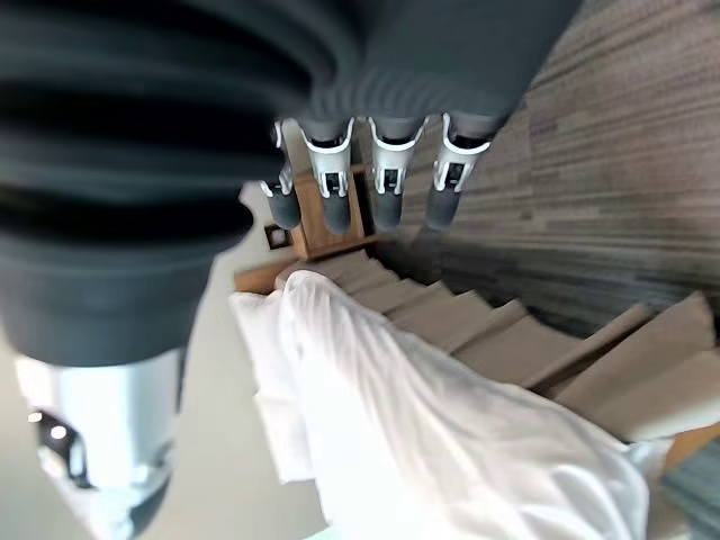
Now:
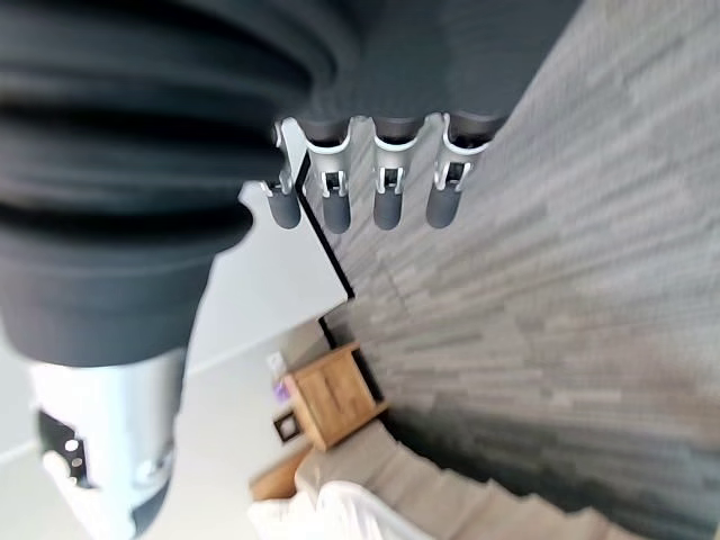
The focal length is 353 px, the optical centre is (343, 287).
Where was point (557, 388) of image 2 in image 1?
[539, 210]
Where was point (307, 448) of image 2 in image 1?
[293, 260]
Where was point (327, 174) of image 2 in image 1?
on the gripper
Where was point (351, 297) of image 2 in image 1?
hidden
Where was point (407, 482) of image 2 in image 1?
[368, 281]
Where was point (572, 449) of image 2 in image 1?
[528, 276]
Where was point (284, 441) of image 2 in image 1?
[271, 248]
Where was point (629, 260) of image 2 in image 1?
[674, 35]
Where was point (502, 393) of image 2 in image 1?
[484, 218]
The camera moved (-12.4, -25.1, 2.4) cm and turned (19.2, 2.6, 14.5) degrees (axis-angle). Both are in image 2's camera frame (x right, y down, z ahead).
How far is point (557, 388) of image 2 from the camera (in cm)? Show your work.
Same point in image 1: (539, 210)
Lens distortion: small
With the camera's turn undone = (539, 210) rotated by (-19.2, -2.6, -14.5) degrees = (503, 287)
Disparity in y = 287 - 388 = -101 px
Pixels from centre = 287 - 287 = 0 px
Depth = (focal length * move down - pixels from centre * move ahead) / disparity = (353 * (-25.1) - 0 * 2.4) / (-101) = (-8860.3 - 0) / (-101) = -8860.3 / (-101) = 87.7 cm
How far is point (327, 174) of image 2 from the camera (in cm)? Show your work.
Same point in image 1: it moves with the camera, so can't triangulate
Depth: about 14.1 cm
